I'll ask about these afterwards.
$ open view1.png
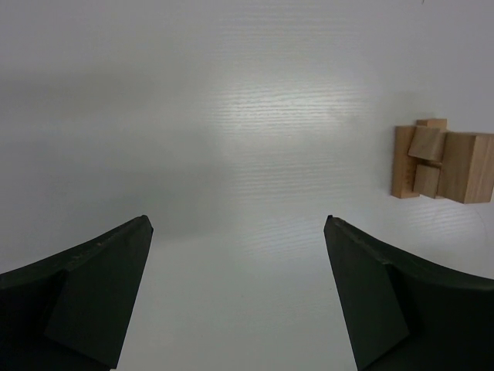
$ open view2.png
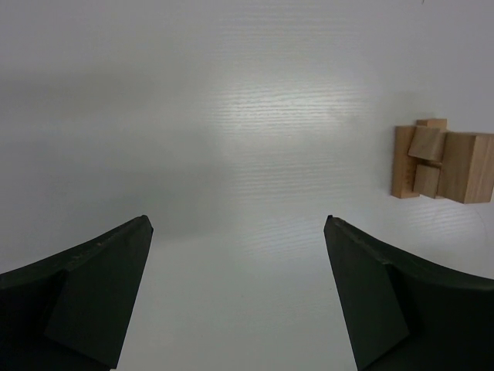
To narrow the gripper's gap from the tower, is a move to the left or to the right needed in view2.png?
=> right
